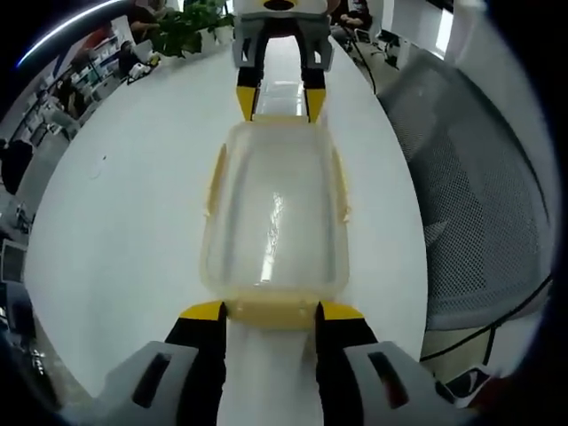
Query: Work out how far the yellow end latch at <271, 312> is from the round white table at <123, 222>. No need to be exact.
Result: ~0.25m
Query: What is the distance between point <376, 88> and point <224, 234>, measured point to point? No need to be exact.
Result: ~0.43m
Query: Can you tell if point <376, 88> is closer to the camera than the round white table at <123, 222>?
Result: No
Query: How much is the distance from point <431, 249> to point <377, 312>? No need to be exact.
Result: ~0.11m
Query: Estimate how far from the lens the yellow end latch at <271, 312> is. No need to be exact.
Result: ~0.11m
